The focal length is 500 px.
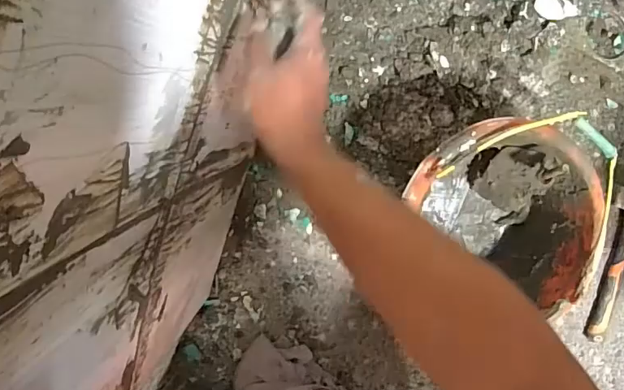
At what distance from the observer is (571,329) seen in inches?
31.11

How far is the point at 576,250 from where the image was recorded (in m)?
0.62

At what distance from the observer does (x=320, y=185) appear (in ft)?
1.15

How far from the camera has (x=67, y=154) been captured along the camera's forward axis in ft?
0.79

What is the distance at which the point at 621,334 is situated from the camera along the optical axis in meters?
0.78

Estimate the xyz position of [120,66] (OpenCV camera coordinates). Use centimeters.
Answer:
(-10.9, -7.6, 26.6)

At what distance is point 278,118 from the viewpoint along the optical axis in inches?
14.29

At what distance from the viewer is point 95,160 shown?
0.28m

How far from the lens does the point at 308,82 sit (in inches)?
14.59

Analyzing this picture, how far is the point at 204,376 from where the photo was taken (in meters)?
0.86

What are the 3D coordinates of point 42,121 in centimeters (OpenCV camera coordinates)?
(-12.4, -3.7, 20.6)
